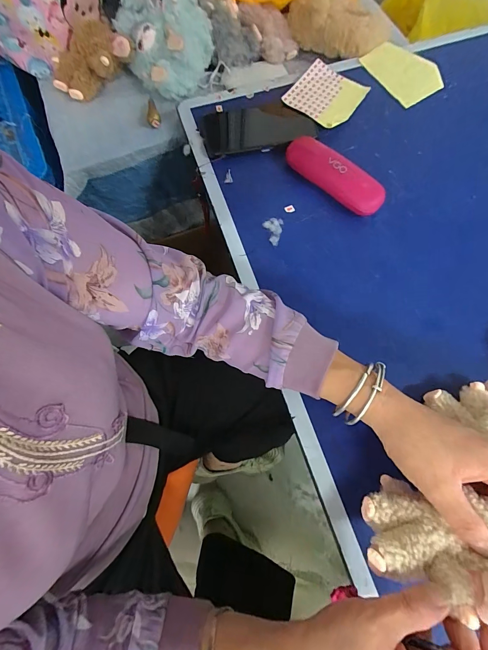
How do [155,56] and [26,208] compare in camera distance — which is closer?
[26,208]

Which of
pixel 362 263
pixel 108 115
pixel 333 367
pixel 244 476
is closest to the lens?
pixel 333 367

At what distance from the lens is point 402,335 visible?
15.30 inches

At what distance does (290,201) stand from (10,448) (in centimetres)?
40.4

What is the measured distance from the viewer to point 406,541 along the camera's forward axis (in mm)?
250

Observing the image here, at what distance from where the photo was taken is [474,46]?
526mm

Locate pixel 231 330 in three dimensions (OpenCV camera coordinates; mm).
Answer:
(-13, 6, 327)

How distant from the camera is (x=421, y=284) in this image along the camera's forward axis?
1.345ft

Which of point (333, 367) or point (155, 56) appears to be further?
point (155, 56)

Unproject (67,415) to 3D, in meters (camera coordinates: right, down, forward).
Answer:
(-0.145, 0.074, 0.257)

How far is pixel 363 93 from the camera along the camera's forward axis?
1.618ft

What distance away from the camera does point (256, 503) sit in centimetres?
85.6

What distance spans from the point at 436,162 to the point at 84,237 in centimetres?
49.2

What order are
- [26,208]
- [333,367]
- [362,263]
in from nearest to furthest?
[26,208], [333,367], [362,263]

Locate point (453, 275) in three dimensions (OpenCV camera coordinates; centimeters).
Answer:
(28.0, -6.7, 41.8)

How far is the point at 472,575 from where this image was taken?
0.234 meters

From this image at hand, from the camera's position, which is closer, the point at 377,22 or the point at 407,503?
the point at 407,503

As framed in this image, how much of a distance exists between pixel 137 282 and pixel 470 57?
0.675 m

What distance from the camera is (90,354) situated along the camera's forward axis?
0.279 metres

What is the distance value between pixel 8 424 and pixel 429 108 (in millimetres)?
670

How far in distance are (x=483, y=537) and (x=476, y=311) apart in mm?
274

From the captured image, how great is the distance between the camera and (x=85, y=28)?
47.9 centimetres

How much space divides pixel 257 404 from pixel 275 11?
2.127 feet
